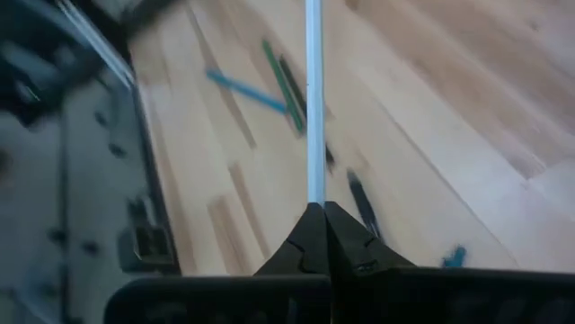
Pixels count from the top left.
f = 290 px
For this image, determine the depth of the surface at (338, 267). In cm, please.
It's about 7.6 cm away.

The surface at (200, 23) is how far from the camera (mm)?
Looks like 475 mm.

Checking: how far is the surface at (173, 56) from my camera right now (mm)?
The depth is 476 mm.

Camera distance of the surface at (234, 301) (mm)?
Roughly 36 mm from the viewpoint.

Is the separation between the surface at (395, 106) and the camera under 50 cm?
Yes.

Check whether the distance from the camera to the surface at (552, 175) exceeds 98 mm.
Yes.

